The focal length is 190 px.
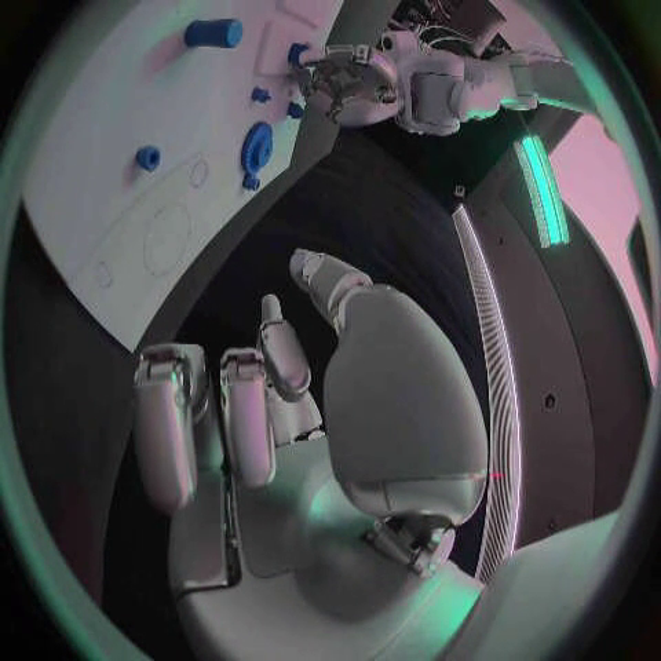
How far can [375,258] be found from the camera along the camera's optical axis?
1006 millimetres

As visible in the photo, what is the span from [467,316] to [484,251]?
0.93 metres

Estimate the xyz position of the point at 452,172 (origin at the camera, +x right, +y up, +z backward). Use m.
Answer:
(2.005, 1.984, -2.115)

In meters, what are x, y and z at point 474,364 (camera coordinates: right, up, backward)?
(1.084, -0.193, -1.089)

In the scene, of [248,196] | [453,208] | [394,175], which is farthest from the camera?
[453,208]

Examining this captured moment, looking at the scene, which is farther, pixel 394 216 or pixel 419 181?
pixel 419 181

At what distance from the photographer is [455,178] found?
7.044ft

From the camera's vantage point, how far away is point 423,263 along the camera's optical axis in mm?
1242

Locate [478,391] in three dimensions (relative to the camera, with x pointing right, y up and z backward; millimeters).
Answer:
(1053, -333, -996)

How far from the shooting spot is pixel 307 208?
92.8 cm

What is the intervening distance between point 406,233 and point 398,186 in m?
0.76

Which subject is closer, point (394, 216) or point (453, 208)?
point (394, 216)

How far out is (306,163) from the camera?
43.1 centimetres

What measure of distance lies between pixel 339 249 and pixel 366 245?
21.3 cm

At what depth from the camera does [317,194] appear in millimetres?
1015

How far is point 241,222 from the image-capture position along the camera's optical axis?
0.922ft

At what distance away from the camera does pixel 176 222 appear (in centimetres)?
13.7

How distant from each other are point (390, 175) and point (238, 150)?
216.4 centimetres

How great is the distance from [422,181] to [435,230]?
1321 millimetres

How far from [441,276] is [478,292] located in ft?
1.97

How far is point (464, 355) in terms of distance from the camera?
1.06 m

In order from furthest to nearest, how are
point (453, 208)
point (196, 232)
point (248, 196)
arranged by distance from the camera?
1. point (453, 208)
2. point (248, 196)
3. point (196, 232)

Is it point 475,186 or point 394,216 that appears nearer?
point 394,216
